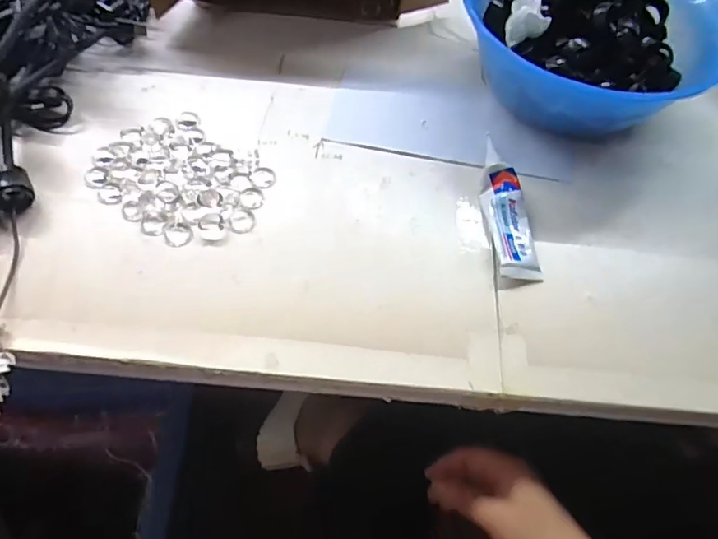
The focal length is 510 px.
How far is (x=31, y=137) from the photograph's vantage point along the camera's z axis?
1.561 ft

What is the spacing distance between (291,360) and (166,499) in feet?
0.967

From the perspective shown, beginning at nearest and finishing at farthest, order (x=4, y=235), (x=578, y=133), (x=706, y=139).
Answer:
(x=4, y=235) → (x=578, y=133) → (x=706, y=139)

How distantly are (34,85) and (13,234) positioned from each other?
153 millimetres

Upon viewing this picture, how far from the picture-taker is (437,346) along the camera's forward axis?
37.5cm

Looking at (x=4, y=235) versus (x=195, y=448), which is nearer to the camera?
(x=4, y=235)

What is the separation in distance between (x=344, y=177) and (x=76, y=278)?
0.749 ft

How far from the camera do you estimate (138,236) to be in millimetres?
414

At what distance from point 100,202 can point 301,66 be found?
242mm

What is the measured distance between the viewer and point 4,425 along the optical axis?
0.643 meters

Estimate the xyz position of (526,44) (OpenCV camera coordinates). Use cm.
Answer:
(15.4, -20.7, 45.1)

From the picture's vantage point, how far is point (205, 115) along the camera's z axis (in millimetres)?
481

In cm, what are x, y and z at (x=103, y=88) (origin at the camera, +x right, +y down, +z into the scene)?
(-25.2, -17.9, 50.1)

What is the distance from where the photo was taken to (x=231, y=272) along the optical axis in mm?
402

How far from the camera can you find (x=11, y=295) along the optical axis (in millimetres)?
385

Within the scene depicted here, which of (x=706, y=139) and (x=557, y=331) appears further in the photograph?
(x=706, y=139)

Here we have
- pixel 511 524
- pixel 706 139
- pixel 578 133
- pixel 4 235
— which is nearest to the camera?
pixel 511 524

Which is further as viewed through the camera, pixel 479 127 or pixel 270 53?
pixel 270 53

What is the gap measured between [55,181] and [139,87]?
5.02 inches

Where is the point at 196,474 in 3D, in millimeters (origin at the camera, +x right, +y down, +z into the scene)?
(-176, 221, 566)

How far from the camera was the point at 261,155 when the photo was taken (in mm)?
461

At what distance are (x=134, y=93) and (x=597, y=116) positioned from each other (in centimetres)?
43.4

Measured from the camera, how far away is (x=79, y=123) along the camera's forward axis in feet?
1.567
